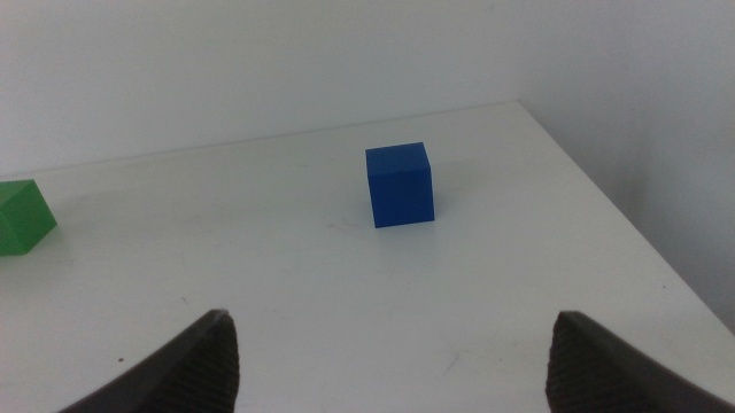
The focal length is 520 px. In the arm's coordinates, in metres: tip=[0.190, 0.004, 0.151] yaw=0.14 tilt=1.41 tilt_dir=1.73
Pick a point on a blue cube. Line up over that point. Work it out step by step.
Blue cube: at (400, 185)
Where the gripper would land: below the picture
Error right in the picture: about 0.006 m
Error up in the picture: about 0.280 m
Picture right, in the arm's axes = (cos(yaw), sin(yaw)) = (cos(0.14), sin(0.14)) = (0.990, 0.140)
Picture up, in the arm's axes = (-sin(yaw), cos(yaw)) = (-0.140, 0.990)
Move = error right * picture right + error up * picture up = 0.006 * (0.990, 0.140) + 0.280 * (-0.140, 0.990) = (-0.033, 0.278) m
Goal = tip + move = (0.190, 0.004) + (-0.033, 0.278) = (0.157, 0.282) m
Length of the move = sqrt((-0.033)^2 + 0.278^2) = 0.280 m
Lined up before moving (within 0.02 m)? 0.280 >= 0.02, so no
